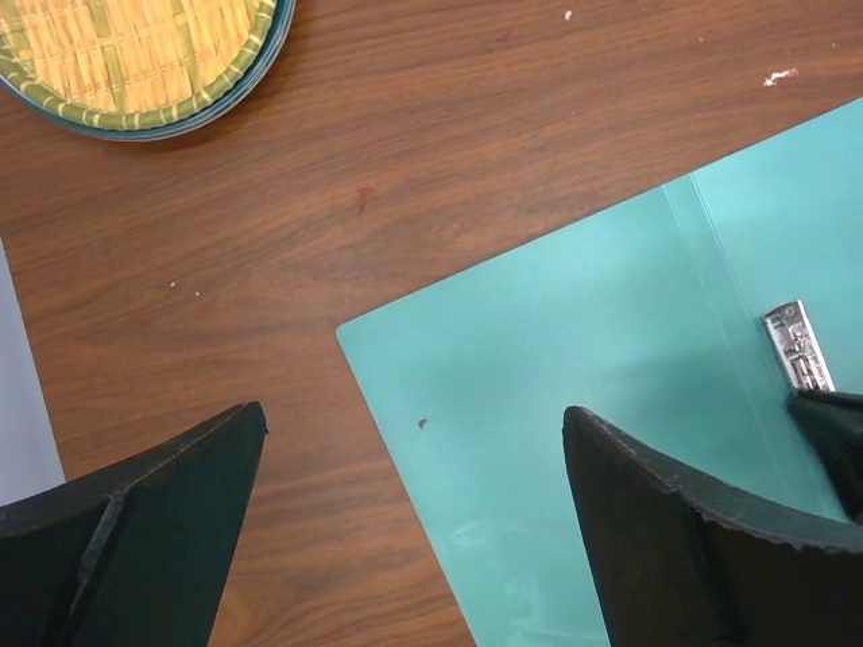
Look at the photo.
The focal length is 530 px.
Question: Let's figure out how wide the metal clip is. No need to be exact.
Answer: 28 mm.

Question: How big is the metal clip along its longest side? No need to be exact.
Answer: 60 mm.

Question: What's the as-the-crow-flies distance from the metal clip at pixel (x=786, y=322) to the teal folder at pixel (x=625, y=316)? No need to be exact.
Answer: 109 mm.

